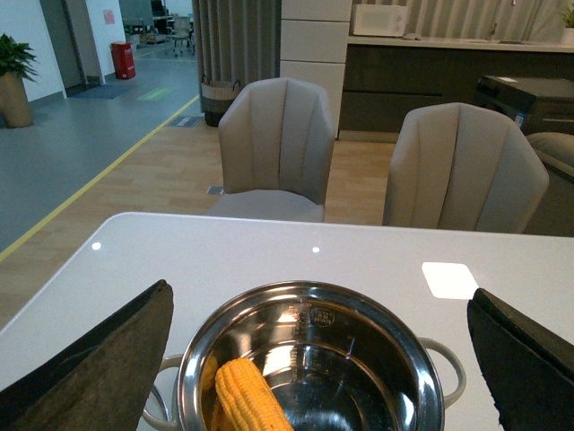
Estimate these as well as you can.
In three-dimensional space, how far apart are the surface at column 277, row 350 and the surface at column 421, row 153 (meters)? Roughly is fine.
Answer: Estimated: 0.93 meters.
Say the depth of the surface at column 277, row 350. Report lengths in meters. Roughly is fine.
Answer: The camera is 0.43 meters from the surface at column 277, row 350.
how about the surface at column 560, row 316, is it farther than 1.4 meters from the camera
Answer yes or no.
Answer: No
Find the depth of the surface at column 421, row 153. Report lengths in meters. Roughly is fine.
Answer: Its depth is about 1.16 meters.
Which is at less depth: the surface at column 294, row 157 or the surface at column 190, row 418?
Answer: Going with the surface at column 190, row 418.
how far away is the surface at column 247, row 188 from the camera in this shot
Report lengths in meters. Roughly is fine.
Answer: I'd say 1.61 meters.
